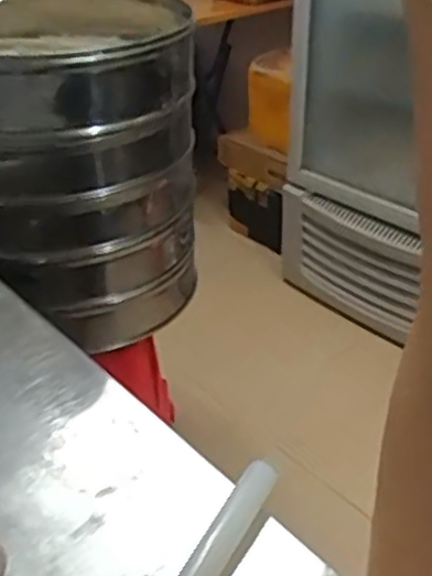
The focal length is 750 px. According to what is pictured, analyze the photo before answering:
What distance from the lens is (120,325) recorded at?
4.321 feet

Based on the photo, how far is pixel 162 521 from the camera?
59.2 centimetres

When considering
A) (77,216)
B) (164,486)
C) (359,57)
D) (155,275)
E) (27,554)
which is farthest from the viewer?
(359,57)

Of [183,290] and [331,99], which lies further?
[331,99]

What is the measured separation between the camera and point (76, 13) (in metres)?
1.36

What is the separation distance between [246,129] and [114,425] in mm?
1910

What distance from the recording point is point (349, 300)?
2194 millimetres

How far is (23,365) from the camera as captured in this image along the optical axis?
0.78 meters

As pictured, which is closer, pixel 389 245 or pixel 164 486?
pixel 164 486

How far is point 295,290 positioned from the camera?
2257 millimetres

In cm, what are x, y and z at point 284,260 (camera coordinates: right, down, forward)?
(20.4, -8.1, 224.4)

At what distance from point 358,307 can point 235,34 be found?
1.01 metres

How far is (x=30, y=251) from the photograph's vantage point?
1166 millimetres

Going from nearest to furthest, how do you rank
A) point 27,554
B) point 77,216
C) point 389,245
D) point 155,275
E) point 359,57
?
point 27,554, point 77,216, point 155,275, point 359,57, point 389,245

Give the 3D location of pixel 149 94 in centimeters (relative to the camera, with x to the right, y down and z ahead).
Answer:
(-10.3, -29.8, 116.1)

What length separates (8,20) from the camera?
1325 mm

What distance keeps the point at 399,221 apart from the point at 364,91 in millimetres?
381

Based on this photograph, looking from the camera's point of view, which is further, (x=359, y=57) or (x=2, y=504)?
(x=359, y=57)

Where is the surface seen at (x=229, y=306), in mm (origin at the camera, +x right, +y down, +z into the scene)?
(41, 57, 2272)

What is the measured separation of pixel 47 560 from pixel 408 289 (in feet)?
5.62

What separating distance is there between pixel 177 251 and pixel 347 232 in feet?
3.10

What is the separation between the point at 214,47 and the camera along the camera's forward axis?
2.48 meters

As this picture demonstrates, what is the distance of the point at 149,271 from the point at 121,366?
19.4 centimetres
